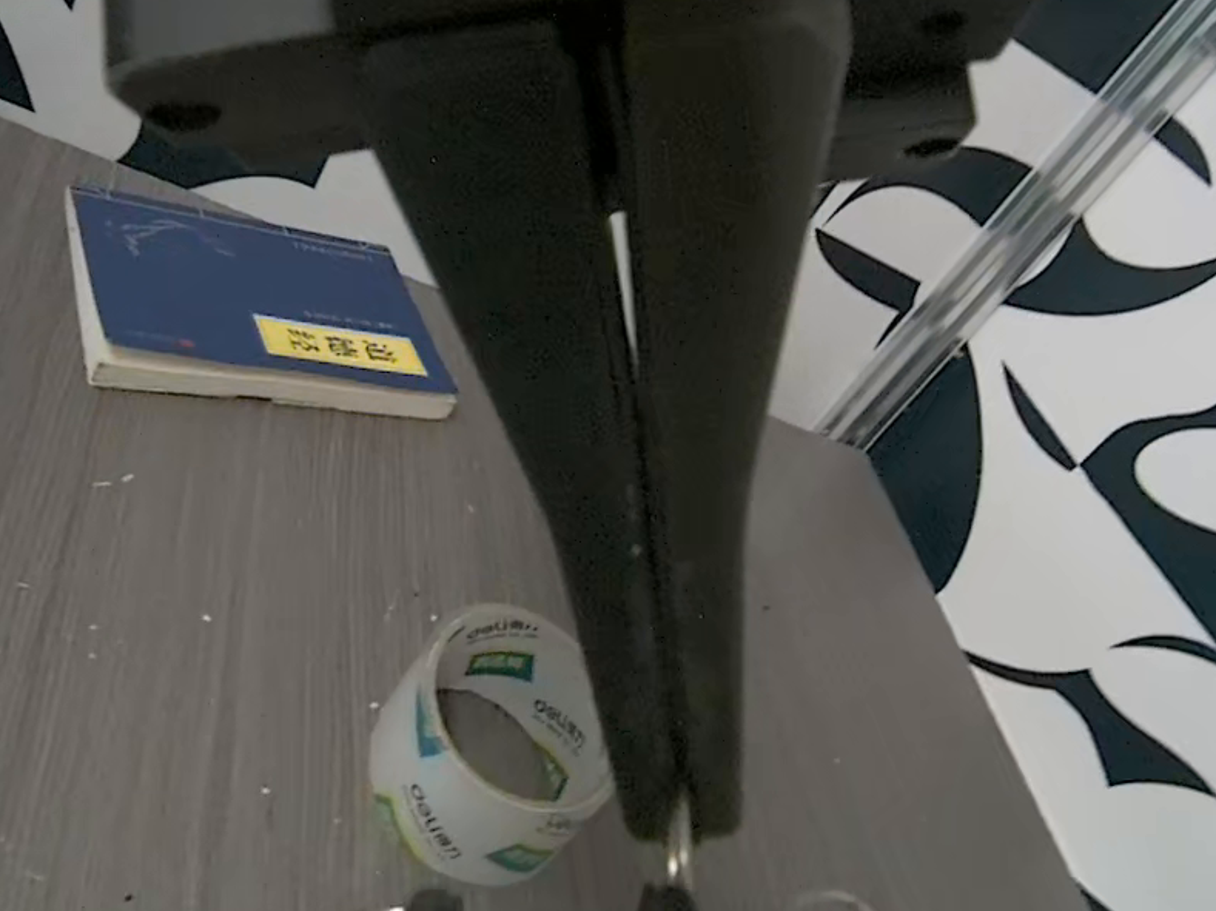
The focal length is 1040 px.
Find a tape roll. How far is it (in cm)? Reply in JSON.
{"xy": [475, 831], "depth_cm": 36.4}
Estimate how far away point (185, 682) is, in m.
0.380
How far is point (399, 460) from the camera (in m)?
0.525
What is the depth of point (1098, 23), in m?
0.694
